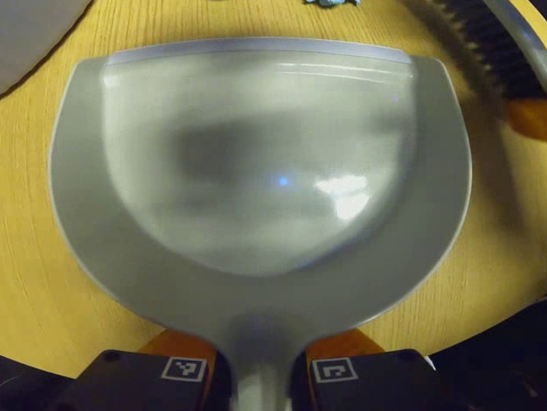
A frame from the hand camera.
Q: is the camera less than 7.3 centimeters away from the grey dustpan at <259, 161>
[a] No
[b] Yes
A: a
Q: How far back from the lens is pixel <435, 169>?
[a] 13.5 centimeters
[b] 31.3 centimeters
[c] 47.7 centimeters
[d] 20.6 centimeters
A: a
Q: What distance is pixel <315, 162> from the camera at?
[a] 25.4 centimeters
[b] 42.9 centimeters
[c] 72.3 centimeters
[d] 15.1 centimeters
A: d
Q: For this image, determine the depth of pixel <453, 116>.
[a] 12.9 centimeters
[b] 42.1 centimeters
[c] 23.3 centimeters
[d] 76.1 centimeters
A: a
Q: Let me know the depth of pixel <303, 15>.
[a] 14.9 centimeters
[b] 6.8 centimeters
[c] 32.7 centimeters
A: a
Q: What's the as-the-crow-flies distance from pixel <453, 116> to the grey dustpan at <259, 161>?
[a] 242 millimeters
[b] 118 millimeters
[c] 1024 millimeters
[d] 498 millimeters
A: b
